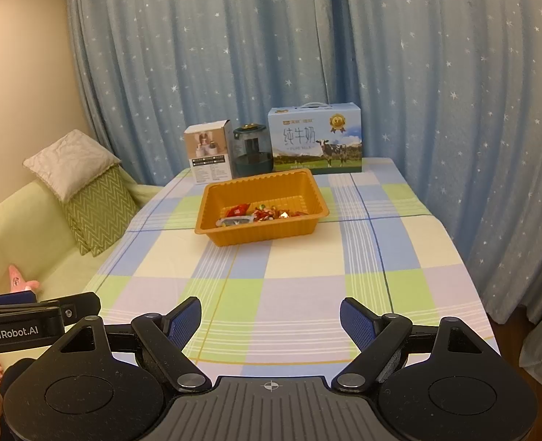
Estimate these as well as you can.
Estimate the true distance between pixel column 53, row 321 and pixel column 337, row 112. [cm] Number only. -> 79.0
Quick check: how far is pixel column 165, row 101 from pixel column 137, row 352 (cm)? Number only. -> 138.6
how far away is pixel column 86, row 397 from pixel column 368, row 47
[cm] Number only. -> 99.8
